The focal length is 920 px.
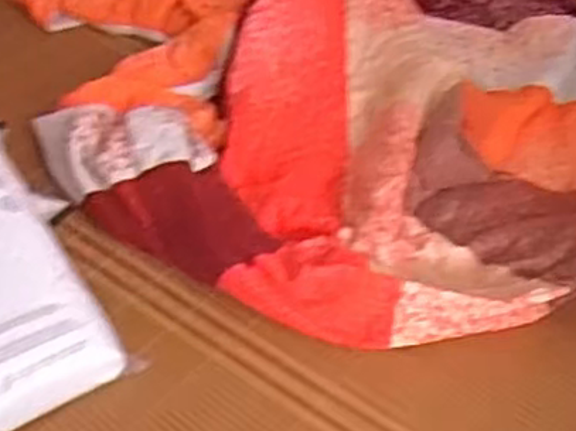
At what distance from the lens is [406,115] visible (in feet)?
4.62

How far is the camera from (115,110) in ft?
4.68

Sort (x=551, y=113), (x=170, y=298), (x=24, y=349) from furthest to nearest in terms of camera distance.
1. (x=551, y=113)
2. (x=170, y=298)
3. (x=24, y=349)

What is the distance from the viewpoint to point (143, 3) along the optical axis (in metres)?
1.74

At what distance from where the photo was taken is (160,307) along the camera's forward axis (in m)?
1.23

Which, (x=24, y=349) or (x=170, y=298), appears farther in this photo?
(x=170, y=298)

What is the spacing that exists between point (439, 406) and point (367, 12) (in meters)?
0.81

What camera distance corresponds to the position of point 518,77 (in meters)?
1.59

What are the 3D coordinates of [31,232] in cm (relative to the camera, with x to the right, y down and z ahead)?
(-30.5, 2.0, 115.9)

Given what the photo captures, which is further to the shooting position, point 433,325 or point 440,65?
point 440,65

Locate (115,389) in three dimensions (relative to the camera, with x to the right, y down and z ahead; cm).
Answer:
(-20.2, 20.7, 113.4)

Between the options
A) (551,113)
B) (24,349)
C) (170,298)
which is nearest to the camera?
(24,349)

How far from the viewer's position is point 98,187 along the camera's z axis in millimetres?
1341

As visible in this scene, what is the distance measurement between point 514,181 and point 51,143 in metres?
0.69

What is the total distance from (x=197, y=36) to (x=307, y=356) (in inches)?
28.03

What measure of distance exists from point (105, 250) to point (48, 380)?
0.798 feet

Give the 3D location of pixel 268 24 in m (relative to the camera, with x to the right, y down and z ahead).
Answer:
(-0.030, -0.312, 1.519)

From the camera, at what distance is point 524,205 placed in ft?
4.34

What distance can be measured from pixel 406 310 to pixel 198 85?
606 millimetres

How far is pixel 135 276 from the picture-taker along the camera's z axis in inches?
49.77

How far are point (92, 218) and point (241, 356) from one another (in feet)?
1.04

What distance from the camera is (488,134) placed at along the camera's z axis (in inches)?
57.21

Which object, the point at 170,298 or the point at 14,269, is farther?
the point at 170,298
